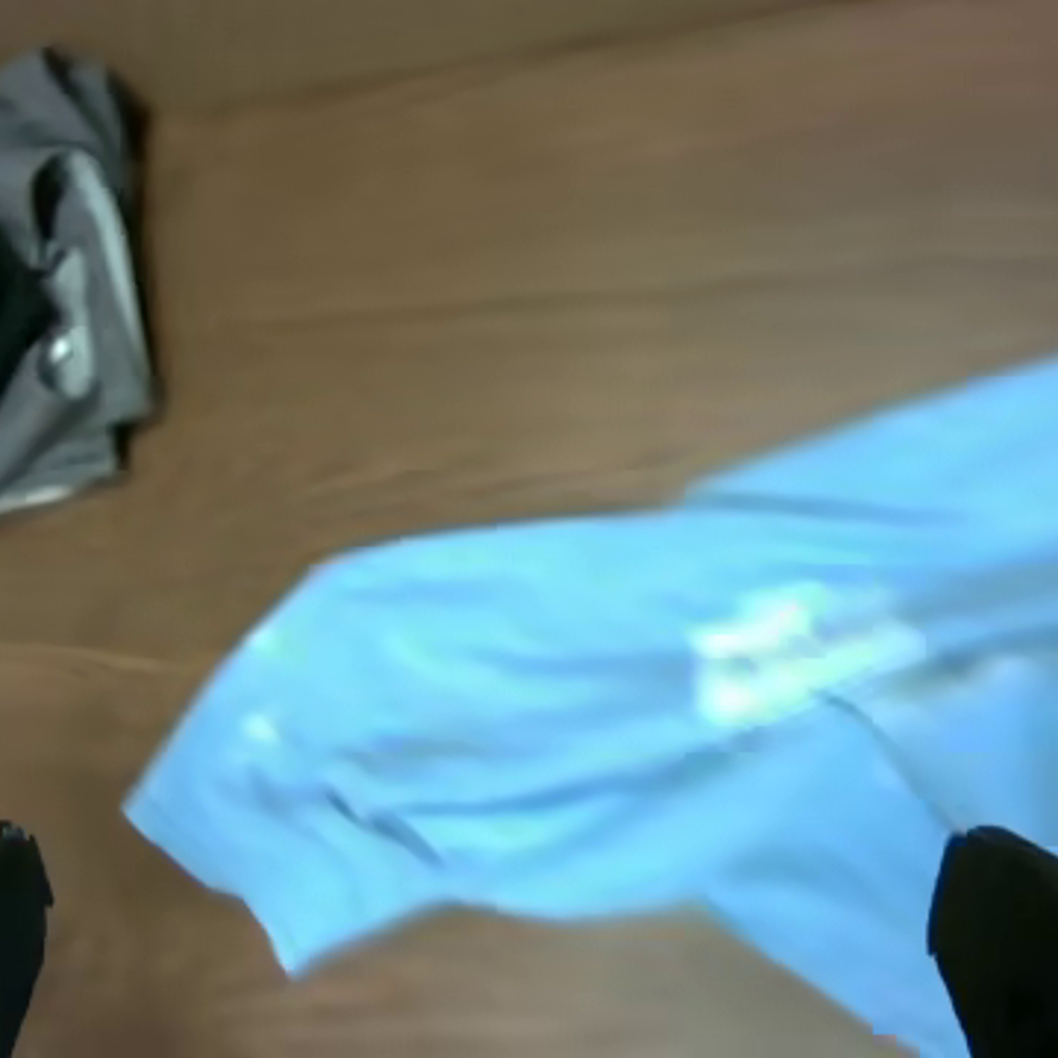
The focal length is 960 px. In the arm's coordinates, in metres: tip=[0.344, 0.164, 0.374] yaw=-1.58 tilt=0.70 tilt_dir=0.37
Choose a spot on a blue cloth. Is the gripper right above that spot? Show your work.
Blue cloth: at (1009, 615)
Where the gripper would land: (737, 765)
Gap right in the image: about 0.121 m
Gap up in the image: about 0.067 m
Image right, in the arm's axes = (cos(yaw), sin(yaw)) = (cos(-1.58), sin(-1.58)) = (-0.009, -1.000)
Image up, in the arm's axes = (-sin(yaw), cos(yaw)) = (1.000, -0.009)
Move = gap right * image right + gap up * image up = 0.121 * (-0.009, -1.000) + 0.067 * (1.000, -0.009) = (0.066, -0.122) m
Goal = tip + move = (0.344, 0.164) + (0.066, -0.122) = (0.410, 0.042) m
Distance to move = sqrt(0.066^2 + (-0.122)^2) = 0.139 m
Lined up (within 0.02 m)? 0.139 >= 0.02, so no
